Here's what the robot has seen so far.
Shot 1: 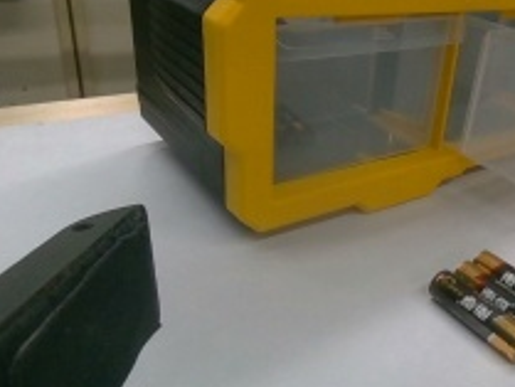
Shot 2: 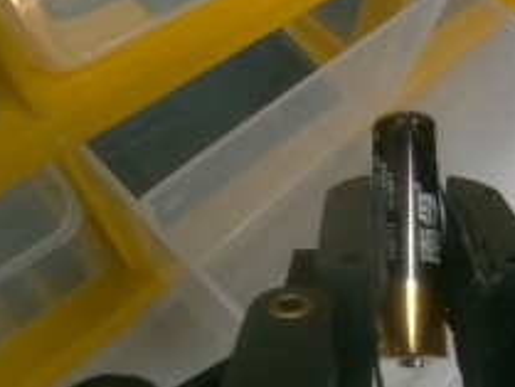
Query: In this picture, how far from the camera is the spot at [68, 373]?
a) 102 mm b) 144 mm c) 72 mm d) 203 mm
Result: d
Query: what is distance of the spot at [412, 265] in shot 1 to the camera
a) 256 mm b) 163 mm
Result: a
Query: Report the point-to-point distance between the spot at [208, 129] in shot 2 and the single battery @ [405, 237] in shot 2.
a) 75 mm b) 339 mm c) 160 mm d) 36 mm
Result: c
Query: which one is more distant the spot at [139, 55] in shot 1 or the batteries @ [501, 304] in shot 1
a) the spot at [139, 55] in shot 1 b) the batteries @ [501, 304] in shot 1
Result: a
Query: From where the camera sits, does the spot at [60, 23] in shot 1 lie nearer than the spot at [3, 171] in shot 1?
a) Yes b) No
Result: b
